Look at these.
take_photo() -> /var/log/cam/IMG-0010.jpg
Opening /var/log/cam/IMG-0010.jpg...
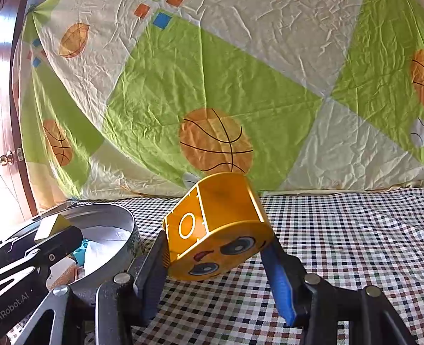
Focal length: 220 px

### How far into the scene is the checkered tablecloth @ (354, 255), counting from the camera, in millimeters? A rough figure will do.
230 millimetres.

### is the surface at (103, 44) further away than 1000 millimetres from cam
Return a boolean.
False

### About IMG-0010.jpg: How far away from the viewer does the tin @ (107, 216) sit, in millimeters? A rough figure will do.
370 millimetres.

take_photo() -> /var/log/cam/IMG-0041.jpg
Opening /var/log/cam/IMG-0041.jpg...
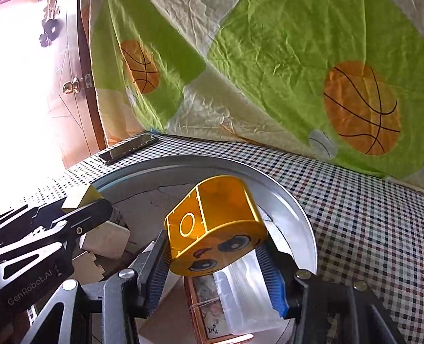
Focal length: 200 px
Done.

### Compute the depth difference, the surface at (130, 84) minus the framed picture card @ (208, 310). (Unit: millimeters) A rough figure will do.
372 millimetres.

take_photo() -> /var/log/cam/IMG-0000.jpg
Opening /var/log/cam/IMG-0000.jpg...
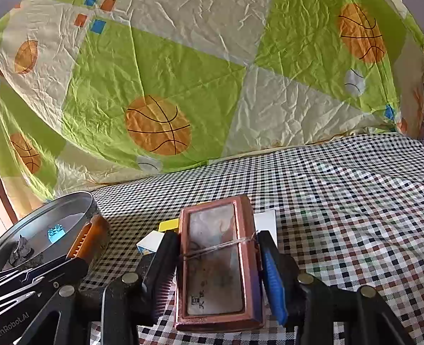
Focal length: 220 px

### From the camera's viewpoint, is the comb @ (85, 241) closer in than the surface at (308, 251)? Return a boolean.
True

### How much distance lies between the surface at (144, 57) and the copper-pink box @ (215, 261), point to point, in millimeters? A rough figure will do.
485 millimetres.

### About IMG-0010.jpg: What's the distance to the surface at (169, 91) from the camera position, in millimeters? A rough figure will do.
442 millimetres.

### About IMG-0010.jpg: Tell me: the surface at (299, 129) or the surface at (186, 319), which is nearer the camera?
The surface at (186, 319).

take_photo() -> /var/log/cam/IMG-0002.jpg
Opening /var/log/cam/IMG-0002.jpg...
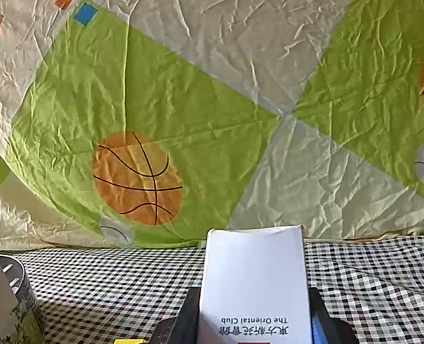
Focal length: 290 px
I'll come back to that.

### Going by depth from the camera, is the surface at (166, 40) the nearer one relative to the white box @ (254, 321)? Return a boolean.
False

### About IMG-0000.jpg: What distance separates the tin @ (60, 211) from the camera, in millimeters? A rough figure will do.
404 millimetres.

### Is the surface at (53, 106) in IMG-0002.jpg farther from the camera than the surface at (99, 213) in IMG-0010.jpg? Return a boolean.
True

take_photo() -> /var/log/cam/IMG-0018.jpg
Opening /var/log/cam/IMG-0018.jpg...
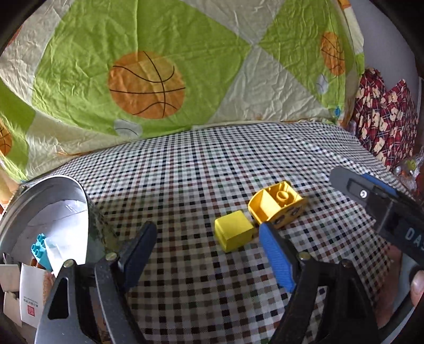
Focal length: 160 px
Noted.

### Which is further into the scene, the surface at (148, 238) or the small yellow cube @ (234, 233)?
The small yellow cube @ (234, 233).

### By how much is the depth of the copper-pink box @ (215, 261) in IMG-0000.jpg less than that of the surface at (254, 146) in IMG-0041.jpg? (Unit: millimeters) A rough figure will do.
338 millimetres.

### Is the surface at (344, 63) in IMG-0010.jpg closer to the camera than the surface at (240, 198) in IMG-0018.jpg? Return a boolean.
False

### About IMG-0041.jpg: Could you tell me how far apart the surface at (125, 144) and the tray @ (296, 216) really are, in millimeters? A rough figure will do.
475 millimetres.

